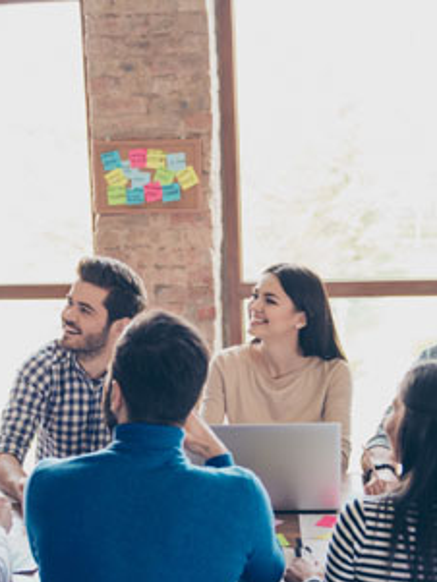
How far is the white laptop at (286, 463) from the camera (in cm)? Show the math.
Edges: (215, 434), (341, 434)
Physical size ≈ 31.5 cm
Size in the image = 341 - 215 = 126 px
Focal length ≈ 1150 px
Depth = focal length * physical size / size in the image = 1150 * 31.5 / 126 = 287.5 cm
